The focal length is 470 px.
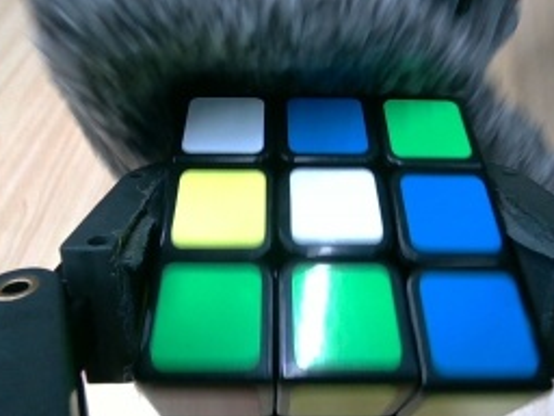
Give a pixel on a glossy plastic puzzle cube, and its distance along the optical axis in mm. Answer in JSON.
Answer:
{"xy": [338, 239], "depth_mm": 85}

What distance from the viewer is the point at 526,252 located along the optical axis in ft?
0.264

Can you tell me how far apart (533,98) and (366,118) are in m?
0.189

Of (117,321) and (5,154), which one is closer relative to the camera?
(117,321)

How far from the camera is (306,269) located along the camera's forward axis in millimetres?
82

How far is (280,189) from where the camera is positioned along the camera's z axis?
0.092 metres

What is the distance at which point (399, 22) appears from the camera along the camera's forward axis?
0.111 m

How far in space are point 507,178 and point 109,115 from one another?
0.320 feet

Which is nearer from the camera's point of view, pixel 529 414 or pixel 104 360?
pixel 104 360

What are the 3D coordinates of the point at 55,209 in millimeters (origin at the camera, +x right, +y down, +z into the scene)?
(-140, 1, 298)

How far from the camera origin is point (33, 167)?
329 mm

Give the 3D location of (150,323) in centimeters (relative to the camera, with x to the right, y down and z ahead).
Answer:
(-2.1, 1.9, 7.7)

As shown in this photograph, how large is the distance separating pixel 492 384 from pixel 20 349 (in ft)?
0.218

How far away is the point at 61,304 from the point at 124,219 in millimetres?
18

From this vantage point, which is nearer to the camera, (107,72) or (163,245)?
(163,245)

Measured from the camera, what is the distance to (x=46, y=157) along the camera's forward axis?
0.333 metres

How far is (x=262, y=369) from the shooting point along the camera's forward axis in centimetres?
7.1

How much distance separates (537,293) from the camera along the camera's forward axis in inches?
3.05
